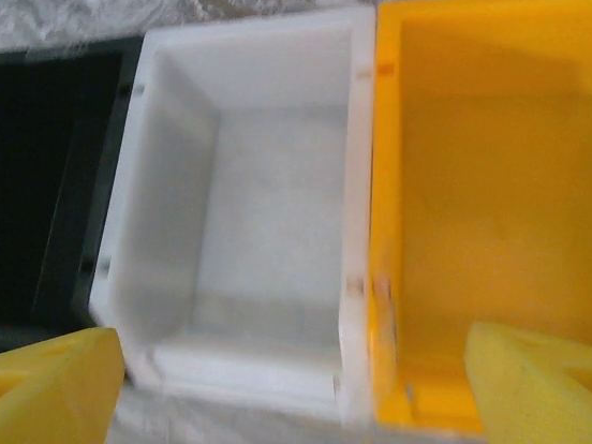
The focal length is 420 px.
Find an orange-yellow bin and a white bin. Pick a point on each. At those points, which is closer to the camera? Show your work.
Orange-yellow bin: at (500, 221), depth ≈ 21.6 cm
White bin: at (231, 278), depth ≈ 25.0 cm
Compare the depths: 21.6 < 25.0
Answer: orange-yellow bin
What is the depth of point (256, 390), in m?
0.196
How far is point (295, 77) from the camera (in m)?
0.234
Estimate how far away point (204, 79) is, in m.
0.244
